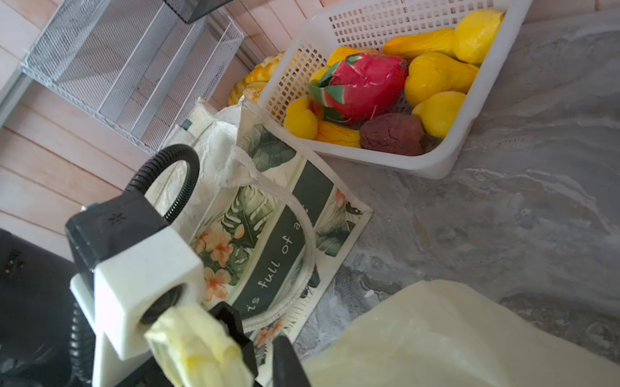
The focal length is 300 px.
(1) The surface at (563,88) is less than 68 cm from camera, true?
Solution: Yes
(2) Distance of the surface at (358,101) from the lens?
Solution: 45.6 cm
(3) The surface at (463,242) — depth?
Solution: 38.5 cm
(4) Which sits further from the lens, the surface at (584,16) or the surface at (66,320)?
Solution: The surface at (584,16)
